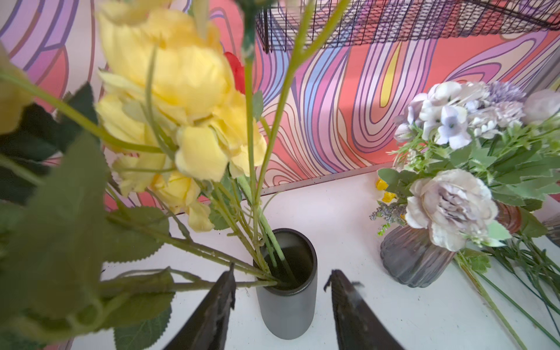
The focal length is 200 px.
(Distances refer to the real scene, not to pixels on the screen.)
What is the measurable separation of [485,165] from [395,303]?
27.5cm

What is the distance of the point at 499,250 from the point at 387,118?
13.86 inches

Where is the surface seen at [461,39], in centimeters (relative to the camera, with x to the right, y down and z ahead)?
(38.9, -26.8, 42.1)

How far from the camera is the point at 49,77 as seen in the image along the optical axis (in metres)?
0.29

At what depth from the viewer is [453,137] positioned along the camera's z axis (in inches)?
7.65

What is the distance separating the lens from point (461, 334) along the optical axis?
0.33 m

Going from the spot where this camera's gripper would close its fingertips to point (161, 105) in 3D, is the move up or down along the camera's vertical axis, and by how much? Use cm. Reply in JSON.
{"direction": "up", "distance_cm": 7.2}

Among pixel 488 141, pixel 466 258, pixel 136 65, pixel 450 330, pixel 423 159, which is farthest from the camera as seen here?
pixel 466 258

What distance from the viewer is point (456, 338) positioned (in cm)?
33.0

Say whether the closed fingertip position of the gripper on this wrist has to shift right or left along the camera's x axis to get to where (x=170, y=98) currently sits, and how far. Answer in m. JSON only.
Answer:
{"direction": "left", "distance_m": 0.039}

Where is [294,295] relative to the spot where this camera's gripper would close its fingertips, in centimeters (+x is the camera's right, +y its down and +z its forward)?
(1.3, 6.3, 9.7)

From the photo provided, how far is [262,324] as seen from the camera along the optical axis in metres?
0.35

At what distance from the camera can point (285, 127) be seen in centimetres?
46.1

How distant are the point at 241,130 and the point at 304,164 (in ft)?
1.54

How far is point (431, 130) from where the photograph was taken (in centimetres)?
20.4

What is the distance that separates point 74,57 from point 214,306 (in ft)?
1.33

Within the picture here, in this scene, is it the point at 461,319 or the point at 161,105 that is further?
the point at 461,319

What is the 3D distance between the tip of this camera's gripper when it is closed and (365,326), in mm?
43

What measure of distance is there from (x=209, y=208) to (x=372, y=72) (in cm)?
43.5

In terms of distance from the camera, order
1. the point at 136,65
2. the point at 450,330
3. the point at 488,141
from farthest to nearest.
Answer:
the point at 450,330 > the point at 488,141 > the point at 136,65

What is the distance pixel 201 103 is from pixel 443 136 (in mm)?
229

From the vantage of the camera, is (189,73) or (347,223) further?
(347,223)

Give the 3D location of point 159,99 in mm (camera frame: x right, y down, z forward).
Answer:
(-42, -23, 67)

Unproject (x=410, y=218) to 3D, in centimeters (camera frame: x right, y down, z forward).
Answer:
(12.7, 4.2, 19.2)

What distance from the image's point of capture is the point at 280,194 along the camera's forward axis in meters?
0.54

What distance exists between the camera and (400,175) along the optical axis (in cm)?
22.9

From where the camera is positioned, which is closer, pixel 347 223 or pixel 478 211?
pixel 478 211
